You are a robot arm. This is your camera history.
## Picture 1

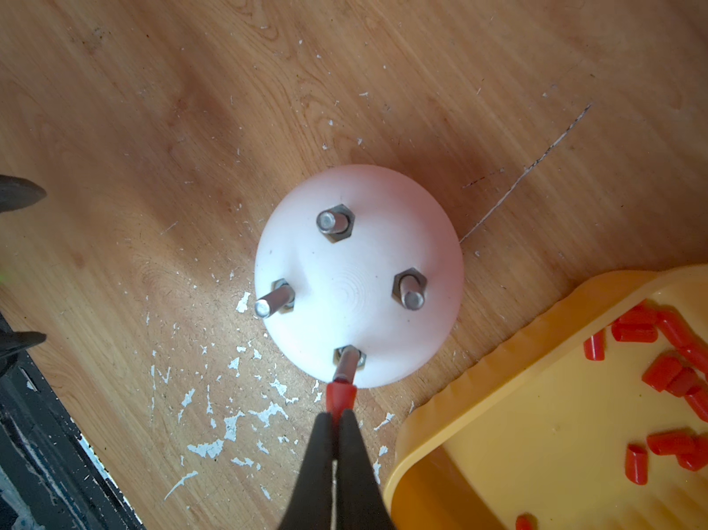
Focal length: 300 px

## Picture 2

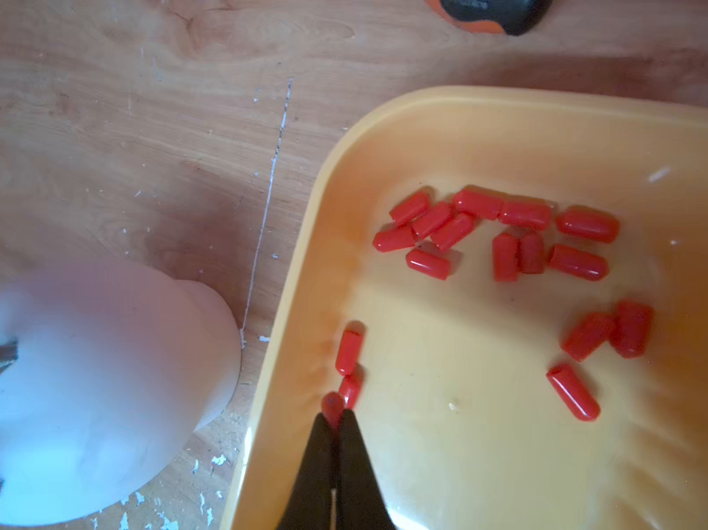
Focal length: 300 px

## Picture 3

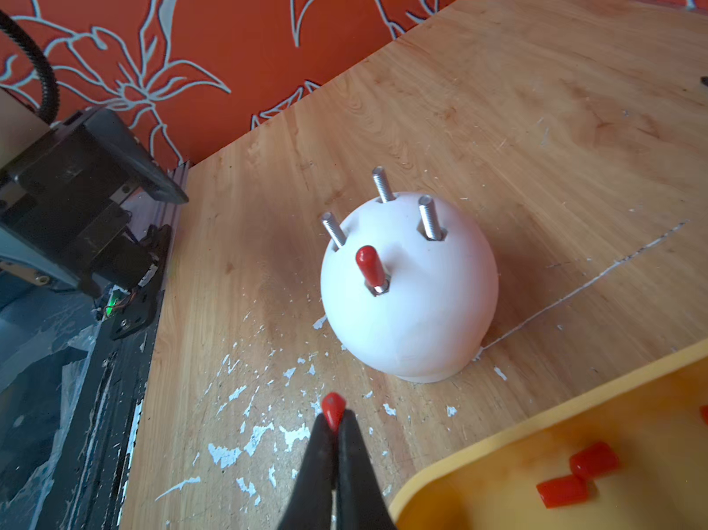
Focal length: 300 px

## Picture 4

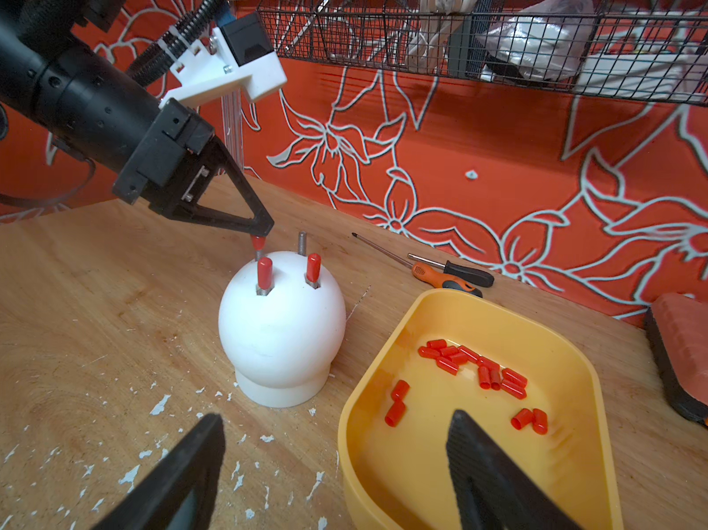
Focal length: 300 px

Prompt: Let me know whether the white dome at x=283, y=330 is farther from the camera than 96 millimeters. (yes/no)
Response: yes

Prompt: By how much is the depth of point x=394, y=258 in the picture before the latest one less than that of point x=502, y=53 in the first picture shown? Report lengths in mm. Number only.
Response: 53

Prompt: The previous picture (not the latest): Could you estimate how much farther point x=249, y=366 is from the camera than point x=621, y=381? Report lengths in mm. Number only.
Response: 160

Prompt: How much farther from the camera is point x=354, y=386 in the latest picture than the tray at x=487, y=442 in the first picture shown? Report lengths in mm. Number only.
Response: 68

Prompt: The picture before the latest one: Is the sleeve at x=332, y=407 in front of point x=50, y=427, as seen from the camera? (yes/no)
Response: yes

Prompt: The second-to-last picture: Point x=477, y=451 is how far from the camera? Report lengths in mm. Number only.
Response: 150

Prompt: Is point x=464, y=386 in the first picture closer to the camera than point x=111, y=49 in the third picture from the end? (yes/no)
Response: yes

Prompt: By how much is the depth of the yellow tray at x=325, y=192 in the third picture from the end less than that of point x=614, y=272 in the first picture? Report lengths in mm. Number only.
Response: 83

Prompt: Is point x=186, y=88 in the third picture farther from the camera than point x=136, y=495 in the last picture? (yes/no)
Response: yes

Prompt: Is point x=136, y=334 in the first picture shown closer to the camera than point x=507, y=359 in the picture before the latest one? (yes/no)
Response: no

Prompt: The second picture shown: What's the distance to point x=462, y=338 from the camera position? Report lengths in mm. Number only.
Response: 167

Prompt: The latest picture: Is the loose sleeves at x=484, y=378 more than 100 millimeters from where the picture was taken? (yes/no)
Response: yes

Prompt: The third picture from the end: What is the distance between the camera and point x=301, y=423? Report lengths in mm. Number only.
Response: 165

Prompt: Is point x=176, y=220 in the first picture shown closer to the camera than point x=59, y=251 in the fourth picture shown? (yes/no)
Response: yes

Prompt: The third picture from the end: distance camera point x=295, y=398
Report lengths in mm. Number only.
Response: 155

